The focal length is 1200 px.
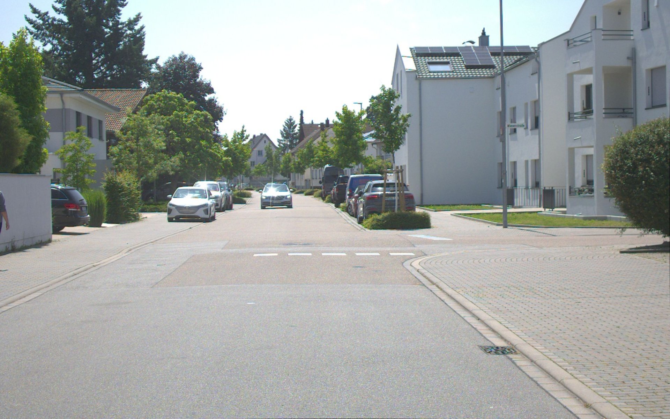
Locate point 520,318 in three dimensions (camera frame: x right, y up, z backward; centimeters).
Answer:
(208, -125, -1327)

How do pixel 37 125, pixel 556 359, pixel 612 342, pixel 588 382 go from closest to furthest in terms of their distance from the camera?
1. pixel 588 382
2. pixel 556 359
3. pixel 612 342
4. pixel 37 125

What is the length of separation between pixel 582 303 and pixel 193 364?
623 cm

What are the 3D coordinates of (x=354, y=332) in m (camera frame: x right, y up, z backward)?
(0.22, -1.29, -12.28)

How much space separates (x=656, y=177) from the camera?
78.1 ft

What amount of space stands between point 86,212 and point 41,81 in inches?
247

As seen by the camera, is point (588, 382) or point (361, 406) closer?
point (361, 406)

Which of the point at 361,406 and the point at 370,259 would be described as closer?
the point at 361,406

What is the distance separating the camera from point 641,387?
877cm

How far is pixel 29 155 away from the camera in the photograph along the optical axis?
28.8m

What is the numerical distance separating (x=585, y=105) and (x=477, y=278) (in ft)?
109

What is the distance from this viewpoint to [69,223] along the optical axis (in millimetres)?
36865

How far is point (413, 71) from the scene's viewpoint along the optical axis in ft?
235

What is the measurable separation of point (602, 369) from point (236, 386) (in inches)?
118

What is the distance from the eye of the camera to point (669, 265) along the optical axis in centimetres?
1982

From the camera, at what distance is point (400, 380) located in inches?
369

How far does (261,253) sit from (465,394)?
15.9 m

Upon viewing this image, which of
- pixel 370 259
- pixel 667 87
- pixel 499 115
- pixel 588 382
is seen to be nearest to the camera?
pixel 588 382

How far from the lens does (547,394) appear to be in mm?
8859

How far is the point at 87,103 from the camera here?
6435cm

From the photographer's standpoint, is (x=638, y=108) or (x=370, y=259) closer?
(x=370, y=259)

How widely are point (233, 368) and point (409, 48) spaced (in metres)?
64.6

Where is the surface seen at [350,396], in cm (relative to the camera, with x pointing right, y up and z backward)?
(13, -137, -863)
